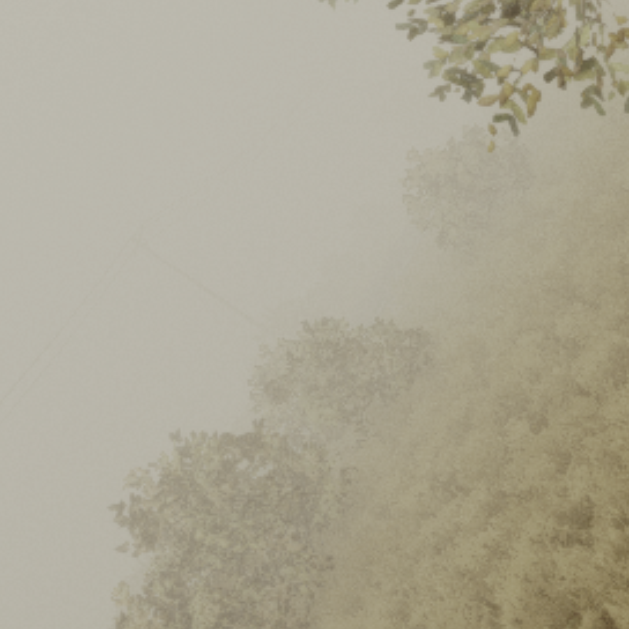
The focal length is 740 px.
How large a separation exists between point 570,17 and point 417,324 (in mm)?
21405

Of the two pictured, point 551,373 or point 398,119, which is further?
point 398,119

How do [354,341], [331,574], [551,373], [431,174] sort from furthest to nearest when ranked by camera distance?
1. [431,174]
2. [354,341]
3. [331,574]
4. [551,373]

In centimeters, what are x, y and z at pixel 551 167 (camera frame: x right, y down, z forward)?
(500, -308, 1519)

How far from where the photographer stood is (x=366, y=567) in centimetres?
987

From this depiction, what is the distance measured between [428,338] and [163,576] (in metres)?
6.96

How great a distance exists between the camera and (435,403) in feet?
40.5

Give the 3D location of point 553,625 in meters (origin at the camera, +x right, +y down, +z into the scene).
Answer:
(2.07, 2.67, 6.31)

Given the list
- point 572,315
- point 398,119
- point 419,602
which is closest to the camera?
point 419,602

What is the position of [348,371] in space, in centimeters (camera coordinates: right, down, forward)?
(74, 115, 1523)

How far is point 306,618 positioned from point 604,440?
5964mm

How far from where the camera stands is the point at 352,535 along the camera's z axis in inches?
496

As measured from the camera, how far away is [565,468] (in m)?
7.52

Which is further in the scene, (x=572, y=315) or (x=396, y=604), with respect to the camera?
(x=572, y=315)

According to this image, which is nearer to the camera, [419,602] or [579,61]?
[579,61]

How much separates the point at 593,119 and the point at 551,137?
12.4 ft

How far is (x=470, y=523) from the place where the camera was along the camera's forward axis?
340 inches

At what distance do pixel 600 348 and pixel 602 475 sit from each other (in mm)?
2179

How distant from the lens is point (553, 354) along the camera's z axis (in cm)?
936

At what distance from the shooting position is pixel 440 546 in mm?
9486

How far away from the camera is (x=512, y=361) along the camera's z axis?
31.3 ft

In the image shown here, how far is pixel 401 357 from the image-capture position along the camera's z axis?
15.0 meters
